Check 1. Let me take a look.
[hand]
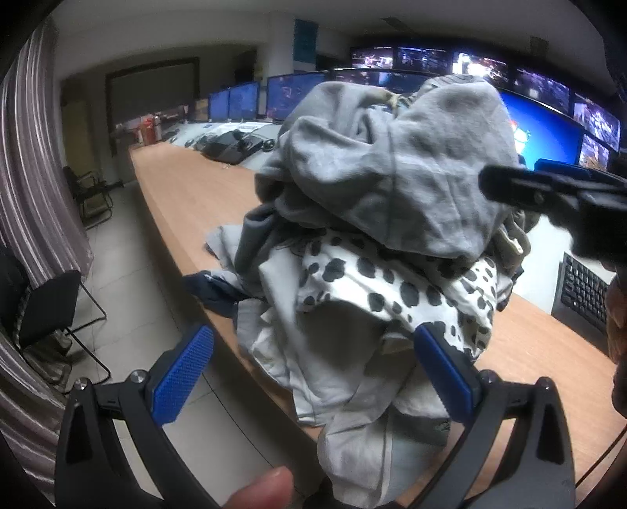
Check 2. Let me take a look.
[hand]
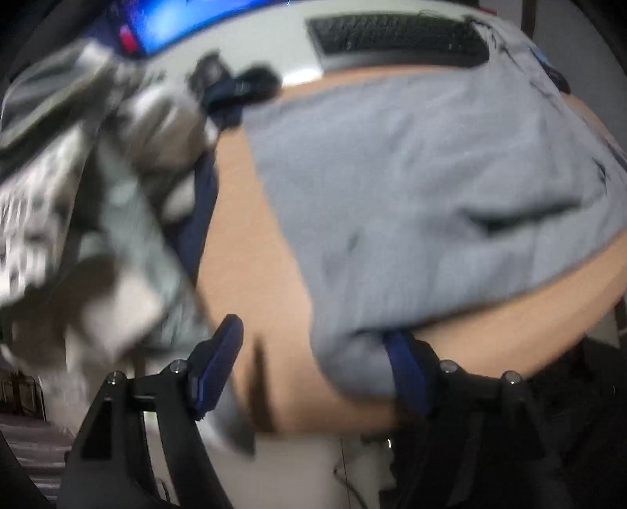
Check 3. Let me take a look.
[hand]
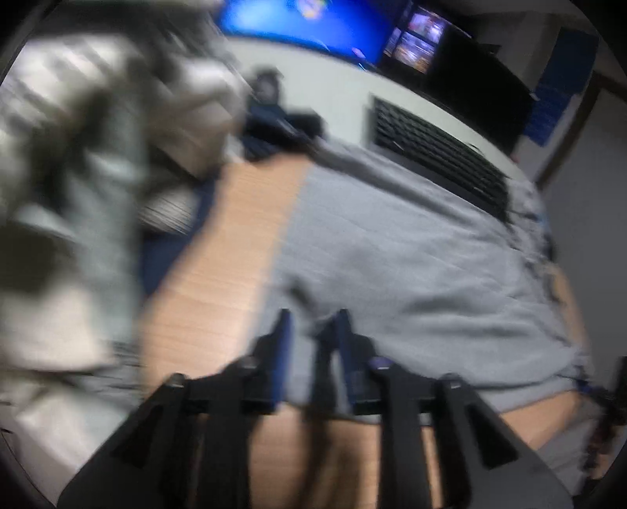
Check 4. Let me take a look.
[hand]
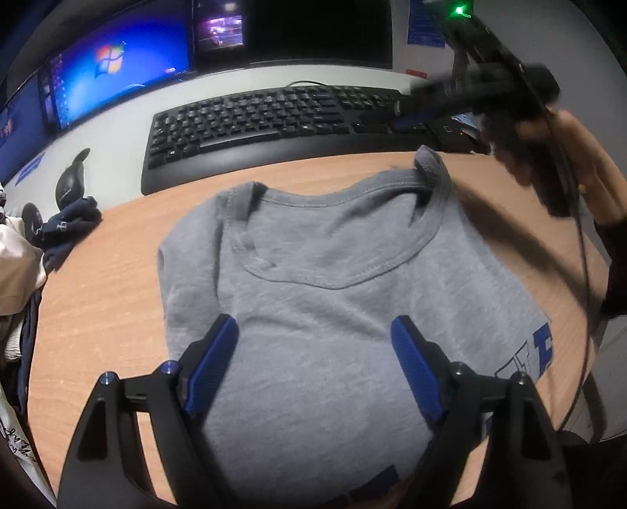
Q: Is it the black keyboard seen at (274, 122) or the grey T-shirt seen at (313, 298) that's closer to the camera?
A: grey T-shirt
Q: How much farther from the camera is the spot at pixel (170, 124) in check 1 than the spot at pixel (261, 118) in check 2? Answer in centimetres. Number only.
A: 100.8
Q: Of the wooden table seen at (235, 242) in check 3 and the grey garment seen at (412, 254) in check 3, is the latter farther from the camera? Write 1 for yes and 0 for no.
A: 1
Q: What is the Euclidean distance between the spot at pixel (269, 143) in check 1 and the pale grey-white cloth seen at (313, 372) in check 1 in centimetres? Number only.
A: 73.1
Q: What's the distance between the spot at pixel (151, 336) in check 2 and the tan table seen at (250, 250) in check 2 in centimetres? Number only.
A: 9.1
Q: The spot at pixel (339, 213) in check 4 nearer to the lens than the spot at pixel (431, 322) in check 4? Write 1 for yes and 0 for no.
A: 0
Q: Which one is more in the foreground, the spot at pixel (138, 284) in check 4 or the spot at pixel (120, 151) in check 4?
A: spot at pixel (138, 284) in check 4
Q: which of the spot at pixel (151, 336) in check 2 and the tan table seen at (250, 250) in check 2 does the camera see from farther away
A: tan table seen at (250, 250) in check 2
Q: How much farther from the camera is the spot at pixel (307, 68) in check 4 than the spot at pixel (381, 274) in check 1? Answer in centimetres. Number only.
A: 30.0
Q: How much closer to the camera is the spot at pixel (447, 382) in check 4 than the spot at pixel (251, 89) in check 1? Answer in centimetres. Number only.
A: 95.0
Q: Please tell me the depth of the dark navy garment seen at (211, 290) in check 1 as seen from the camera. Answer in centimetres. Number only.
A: 29.1
